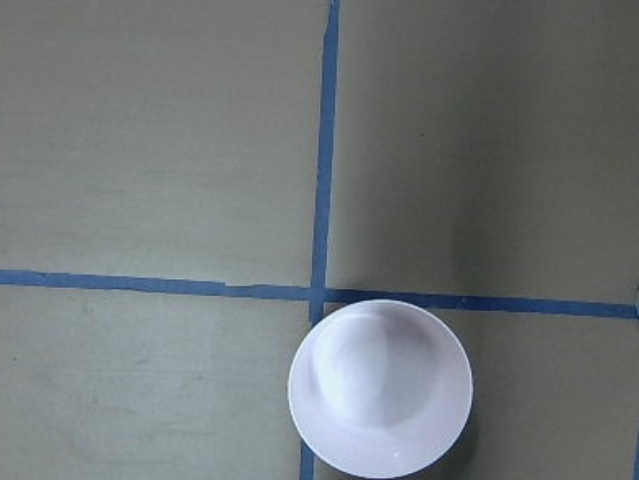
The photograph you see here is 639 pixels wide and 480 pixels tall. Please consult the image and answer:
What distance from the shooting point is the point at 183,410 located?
538 mm

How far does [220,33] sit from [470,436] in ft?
1.075

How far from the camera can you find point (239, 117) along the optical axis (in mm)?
512

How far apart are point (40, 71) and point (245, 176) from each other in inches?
6.00

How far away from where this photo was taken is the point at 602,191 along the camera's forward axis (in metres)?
0.518

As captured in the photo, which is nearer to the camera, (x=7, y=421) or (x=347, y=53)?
(x=347, y=53)

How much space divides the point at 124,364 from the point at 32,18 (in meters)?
0.240

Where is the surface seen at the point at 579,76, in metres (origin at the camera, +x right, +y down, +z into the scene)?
(0.174, -0.109, 0.507)

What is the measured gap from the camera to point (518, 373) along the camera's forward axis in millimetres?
535

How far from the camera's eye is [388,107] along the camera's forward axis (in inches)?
20.11

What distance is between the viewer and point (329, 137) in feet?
1.684

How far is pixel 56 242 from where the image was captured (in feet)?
1.717

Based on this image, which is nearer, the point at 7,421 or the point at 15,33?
the point at 15,33

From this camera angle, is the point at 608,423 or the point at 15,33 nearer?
the point at 15,33

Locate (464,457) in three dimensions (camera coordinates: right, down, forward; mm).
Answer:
(103, 155, 543)

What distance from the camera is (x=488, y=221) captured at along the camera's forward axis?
521 millimetres

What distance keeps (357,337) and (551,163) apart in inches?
7.01

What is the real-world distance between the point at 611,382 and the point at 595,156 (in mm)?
159

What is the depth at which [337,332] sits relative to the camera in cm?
52.8

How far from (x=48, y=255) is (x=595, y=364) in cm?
38.7

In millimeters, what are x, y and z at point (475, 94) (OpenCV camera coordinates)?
(105, -98, 509)
